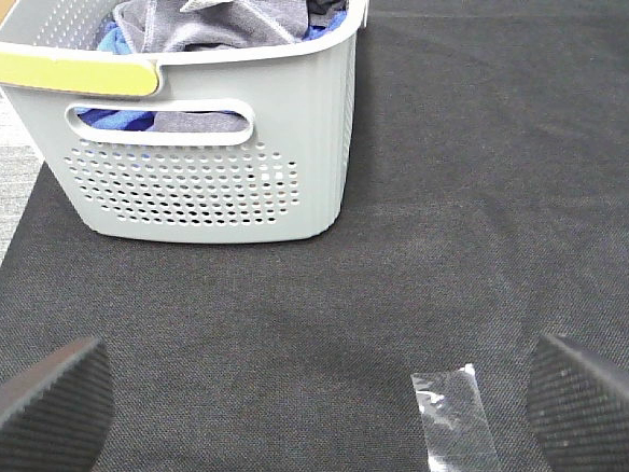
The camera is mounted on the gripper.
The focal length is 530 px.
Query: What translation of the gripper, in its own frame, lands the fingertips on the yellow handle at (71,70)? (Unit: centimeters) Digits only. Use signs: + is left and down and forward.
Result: (14.0, -5.1, 22.1)
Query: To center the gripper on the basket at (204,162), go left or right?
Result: left
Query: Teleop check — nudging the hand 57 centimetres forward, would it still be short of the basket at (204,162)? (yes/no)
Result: No.
